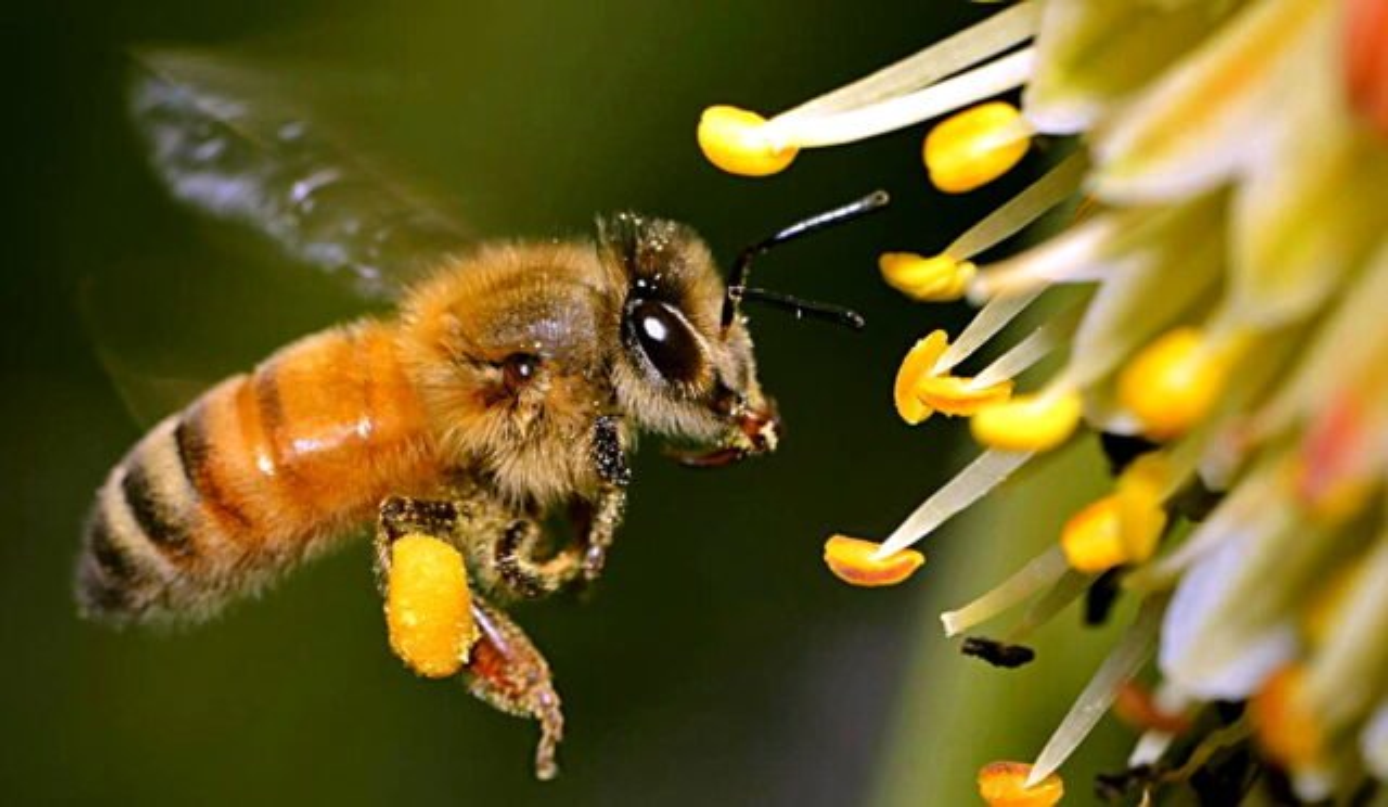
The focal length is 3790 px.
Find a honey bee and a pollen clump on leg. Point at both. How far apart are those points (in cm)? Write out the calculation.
Honey bee: pixel (421, 391), depth ≈ 6.9 cm
Pollen clump on leg: pixel (428, 606), depth ≈ 6.7 cm
Gap across the image ≈ 0.4 cm
Depth gap = 6.9 - 6.7 = 0.2 cm
Distance = √(gap across the image² + depth gap²) = √(0.4² + 0.2²) = 0.4 cm
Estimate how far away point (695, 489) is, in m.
0.092
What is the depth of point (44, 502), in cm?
9.3
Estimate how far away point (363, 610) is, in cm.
8.7
